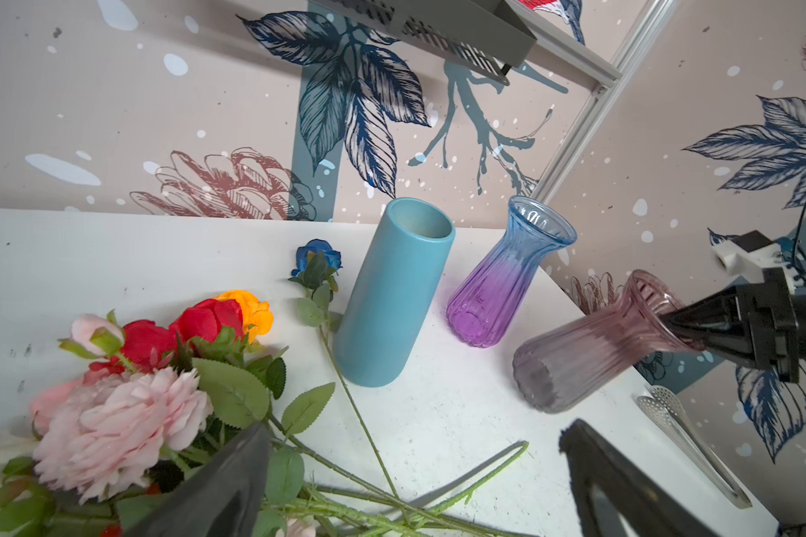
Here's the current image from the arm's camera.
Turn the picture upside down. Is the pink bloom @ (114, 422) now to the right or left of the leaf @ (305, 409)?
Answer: right
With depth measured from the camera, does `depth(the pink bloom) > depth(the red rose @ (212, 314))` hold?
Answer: no
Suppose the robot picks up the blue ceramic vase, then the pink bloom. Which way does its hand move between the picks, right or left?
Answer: left
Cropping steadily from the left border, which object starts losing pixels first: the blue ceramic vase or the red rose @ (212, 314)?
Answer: the red rose
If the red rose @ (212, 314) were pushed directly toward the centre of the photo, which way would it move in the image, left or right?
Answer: right
